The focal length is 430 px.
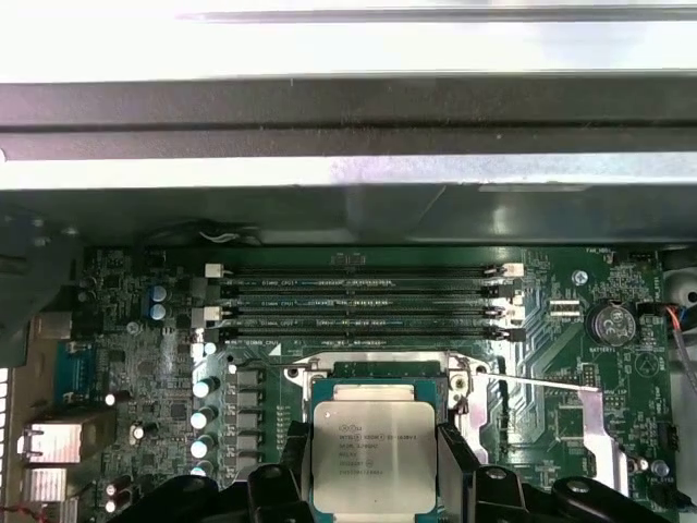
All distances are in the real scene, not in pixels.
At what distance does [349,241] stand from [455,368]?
0.270ft

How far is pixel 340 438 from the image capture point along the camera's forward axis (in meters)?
0.146

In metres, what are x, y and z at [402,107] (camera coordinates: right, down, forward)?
(0.009, -0.027, 0.073)

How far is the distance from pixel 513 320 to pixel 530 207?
3.45 inches

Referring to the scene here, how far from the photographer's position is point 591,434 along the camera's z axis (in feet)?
0.538

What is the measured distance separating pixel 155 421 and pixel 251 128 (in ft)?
0.632

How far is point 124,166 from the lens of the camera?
73 millimetres

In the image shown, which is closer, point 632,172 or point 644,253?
point 632,172

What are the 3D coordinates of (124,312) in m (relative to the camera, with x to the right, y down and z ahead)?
(-0.116, 0.024, 0.221)

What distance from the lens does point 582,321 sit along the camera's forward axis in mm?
218

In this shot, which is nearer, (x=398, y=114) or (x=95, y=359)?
(x=398, y=114)

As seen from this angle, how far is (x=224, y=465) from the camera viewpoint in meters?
0.212

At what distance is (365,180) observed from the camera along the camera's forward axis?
73 millimetres

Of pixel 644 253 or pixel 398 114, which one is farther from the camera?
pixel 644 253

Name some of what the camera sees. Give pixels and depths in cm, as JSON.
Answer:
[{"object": "cpu cover", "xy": [598, 428], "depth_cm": 16.2}, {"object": "motherboard", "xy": [545, 361], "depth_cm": 21.6}]

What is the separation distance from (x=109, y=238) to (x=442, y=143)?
0.593 ft

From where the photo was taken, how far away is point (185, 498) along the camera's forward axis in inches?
3.79

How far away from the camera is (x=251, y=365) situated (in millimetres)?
217
